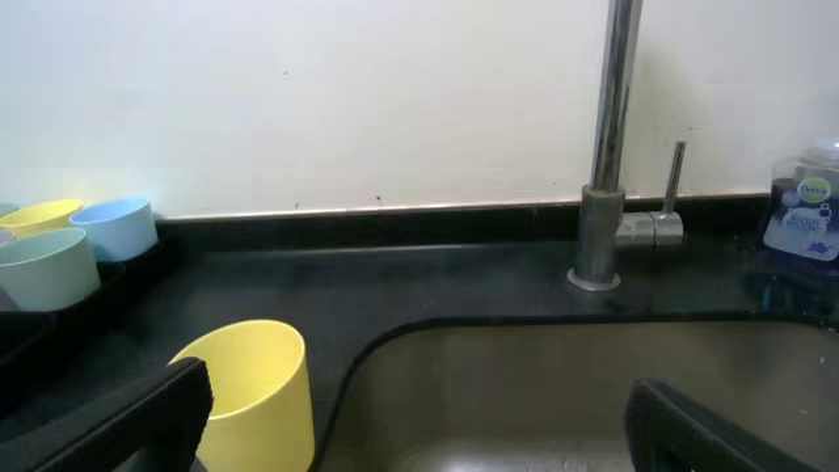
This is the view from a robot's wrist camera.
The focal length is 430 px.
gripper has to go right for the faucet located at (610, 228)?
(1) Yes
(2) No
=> (1)
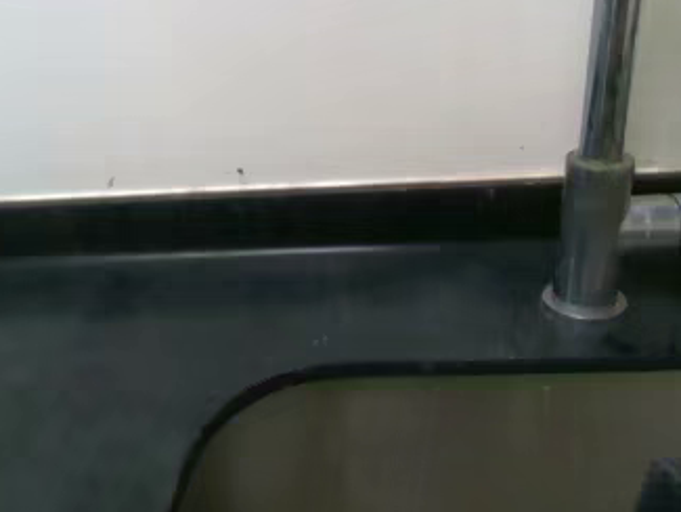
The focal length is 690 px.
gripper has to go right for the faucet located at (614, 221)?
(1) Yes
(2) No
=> (1)
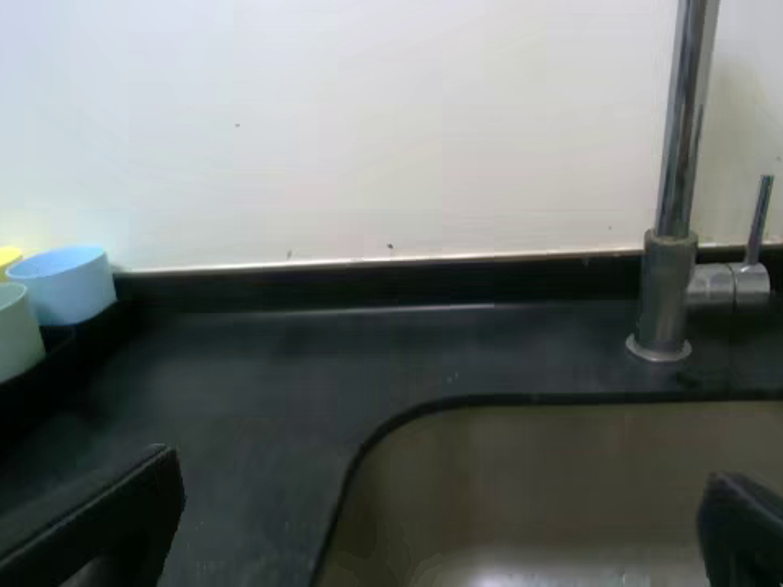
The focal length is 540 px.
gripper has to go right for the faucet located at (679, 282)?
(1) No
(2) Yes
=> (2)
